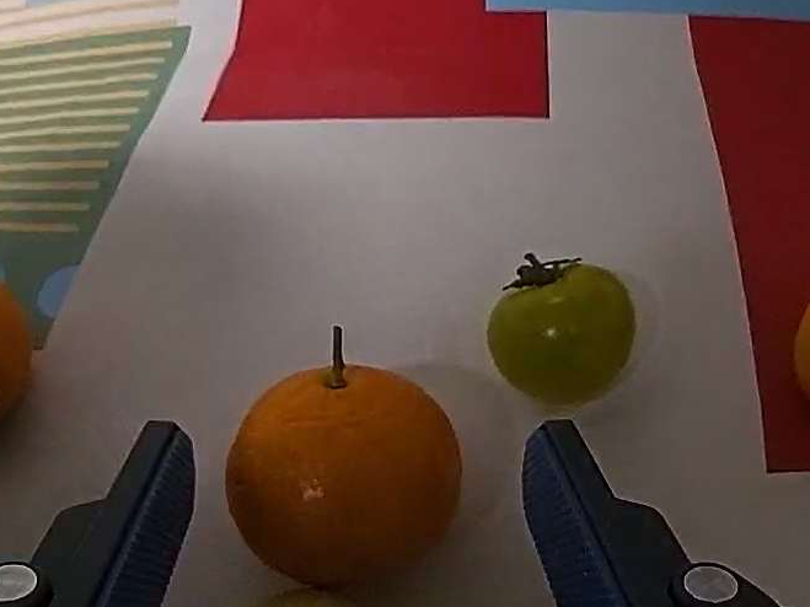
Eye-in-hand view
**Does the green tomato-like fruit located at (562, 321) appear somewhere other than left of the photo's centre?**
yes

**Is the pixel column number of the green tomato-like fruit located at (562, 321) lower than that of the image's centre column?**
no

